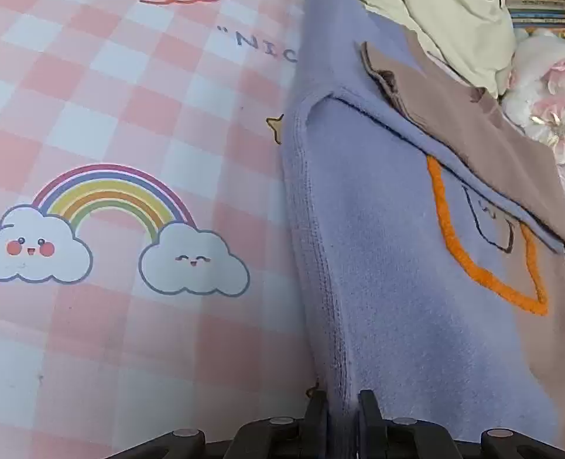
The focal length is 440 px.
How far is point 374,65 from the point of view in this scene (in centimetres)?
29.8

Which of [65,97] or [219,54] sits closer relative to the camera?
[65,97]

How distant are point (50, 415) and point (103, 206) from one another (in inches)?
3.07

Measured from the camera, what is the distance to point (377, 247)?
203 mm

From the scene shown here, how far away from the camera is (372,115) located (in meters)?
0.274

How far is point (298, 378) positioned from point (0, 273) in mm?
117

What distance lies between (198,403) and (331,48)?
236mm

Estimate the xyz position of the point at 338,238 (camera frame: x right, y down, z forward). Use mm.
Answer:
(25, 4, 195)

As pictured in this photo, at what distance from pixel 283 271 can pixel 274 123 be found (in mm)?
90

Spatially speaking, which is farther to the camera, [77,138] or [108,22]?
[108,22]

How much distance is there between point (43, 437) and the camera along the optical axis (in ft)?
0.345

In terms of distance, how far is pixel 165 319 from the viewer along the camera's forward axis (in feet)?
0.482

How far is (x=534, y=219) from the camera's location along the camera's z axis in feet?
1.140

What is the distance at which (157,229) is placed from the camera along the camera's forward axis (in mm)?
164

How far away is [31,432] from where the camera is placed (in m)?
0.104

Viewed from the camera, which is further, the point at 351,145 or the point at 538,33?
the point at 538,33

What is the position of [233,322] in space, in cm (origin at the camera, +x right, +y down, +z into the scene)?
(-1.9, 3.4, 16.1)

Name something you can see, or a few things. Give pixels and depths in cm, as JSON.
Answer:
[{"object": "pink-and-white plush toy", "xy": [558, 91], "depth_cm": 47.3}]
